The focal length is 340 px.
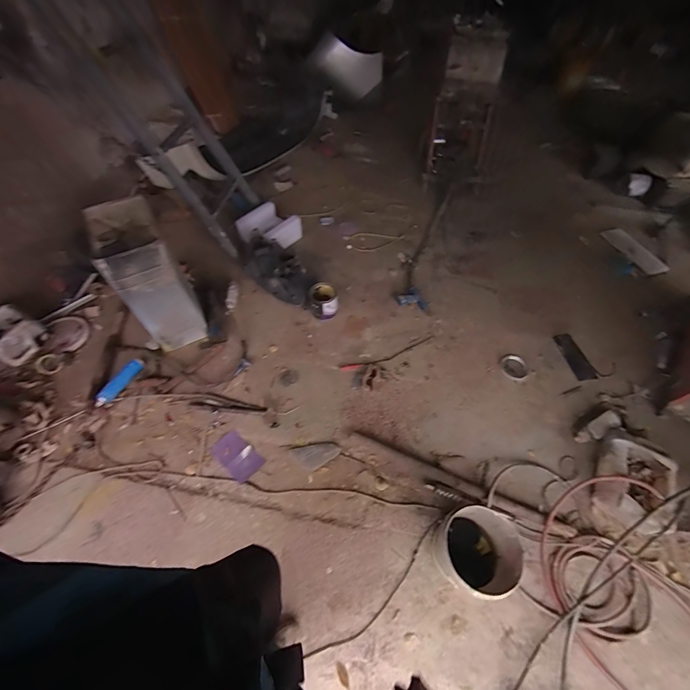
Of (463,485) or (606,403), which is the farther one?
(606,403)

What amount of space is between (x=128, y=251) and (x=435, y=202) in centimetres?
198.7

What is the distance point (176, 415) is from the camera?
162.0 centimetres

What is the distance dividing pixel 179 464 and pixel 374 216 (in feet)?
6.249

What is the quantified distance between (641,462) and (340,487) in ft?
4.146

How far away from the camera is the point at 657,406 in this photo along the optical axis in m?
1.555

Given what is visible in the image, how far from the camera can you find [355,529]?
134.0 centimetres

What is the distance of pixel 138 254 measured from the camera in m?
1.357

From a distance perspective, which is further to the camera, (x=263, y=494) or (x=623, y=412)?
(x=623, y=412)

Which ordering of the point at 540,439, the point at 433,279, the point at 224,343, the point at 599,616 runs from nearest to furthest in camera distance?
the point at 599,616, the point at 540,439, the point at 224,343, the point at 433,279

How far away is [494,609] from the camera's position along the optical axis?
3.898ft

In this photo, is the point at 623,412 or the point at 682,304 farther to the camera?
the point at 682,304

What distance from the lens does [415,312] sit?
1919 millimetres

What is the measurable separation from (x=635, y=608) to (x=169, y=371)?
2129mm

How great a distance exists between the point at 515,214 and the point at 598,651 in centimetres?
232.6

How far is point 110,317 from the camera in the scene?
194.9 centimetres

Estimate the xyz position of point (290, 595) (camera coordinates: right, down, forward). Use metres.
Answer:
(-0.198, 0.901, 1.218)

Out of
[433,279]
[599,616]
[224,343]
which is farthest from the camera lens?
[433,279]

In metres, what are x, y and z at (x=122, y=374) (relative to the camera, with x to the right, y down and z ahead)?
(-1.120, 0.147, 1.702)

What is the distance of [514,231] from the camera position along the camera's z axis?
229.8 centimetres

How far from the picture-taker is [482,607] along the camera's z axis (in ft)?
3.892

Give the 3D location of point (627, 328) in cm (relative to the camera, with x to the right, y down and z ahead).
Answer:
(157.7, -9.1, 188.5)

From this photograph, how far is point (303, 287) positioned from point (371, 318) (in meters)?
0.423
